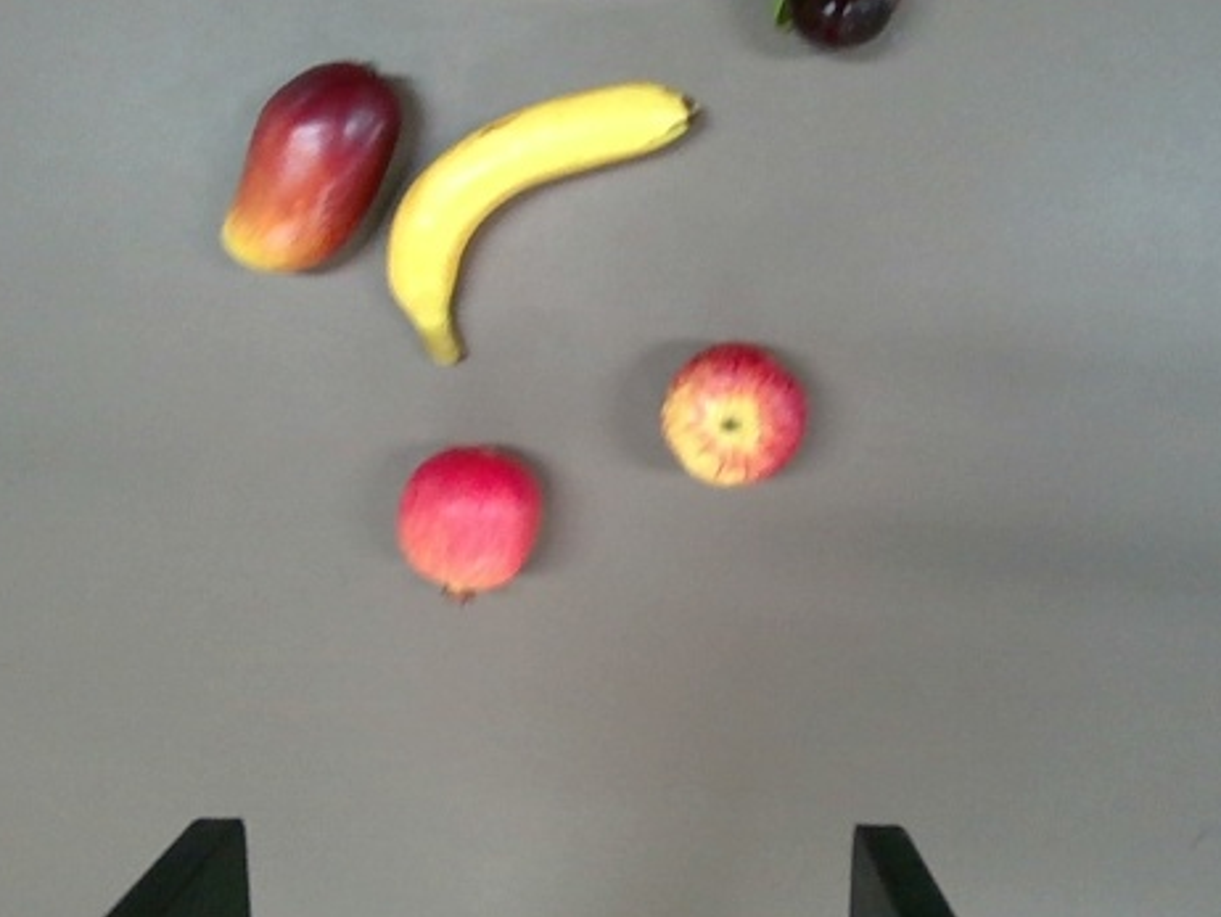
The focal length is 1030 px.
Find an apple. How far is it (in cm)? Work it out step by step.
Position in the image: (730, 418)
Opposite edges: (683, 466), (784, 365)
Size in pixels = √((784 - 683)² + (466 - 365)²) = 143 px
Physical size ≈ 7.2 cm
Depth = focal length · physical size / size in pixels = 1030 · 7.2 / 143 = 51.9 cm
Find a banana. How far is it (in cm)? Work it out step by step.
Position in the image: (580, 133)
Opposite edges: (399, 307), (622, 82)
Size in pixels = √((622 - 399)² + (307 - 82)²) = 317 px
Physical size ≈ 16.4 cm
Depth = focal length · physical size / size in pixels = 1030 · 16.4 / 317 = 53.3 cm
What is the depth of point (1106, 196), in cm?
53.6
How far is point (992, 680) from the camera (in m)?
0.606
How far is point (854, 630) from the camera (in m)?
0.605
